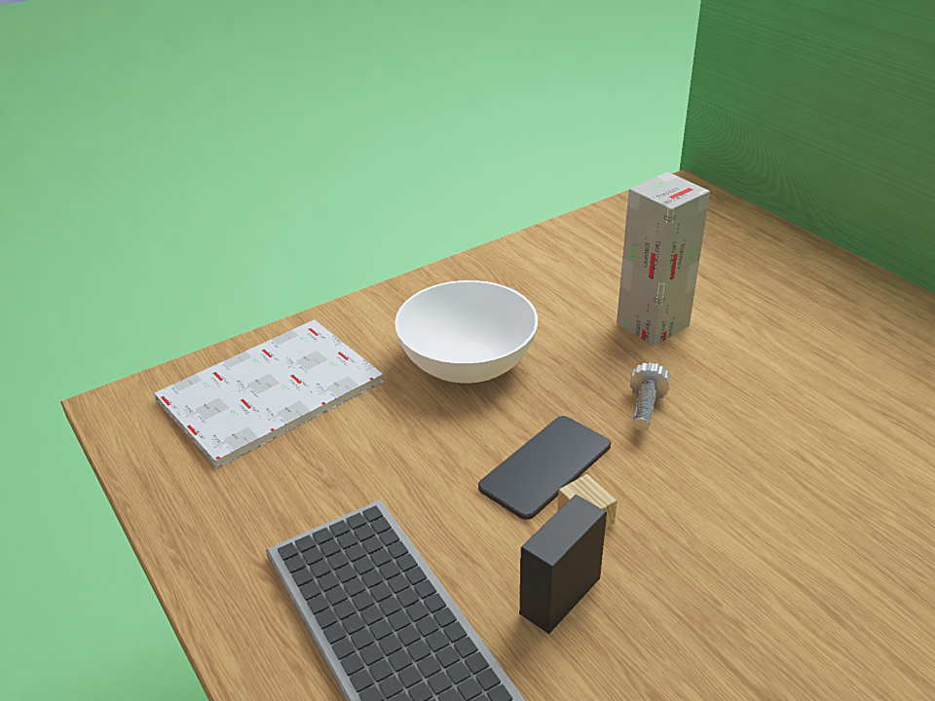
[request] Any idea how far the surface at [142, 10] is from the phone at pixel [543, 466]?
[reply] 423 cm.
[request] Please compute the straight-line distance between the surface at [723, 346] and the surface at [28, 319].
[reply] 189 cm.
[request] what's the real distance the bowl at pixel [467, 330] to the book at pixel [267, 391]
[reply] 27 cm.
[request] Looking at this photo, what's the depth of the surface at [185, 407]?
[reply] 111 cm.
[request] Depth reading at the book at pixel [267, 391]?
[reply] 113 cm.
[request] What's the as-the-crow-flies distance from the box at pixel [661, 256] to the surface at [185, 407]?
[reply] 61 cm.
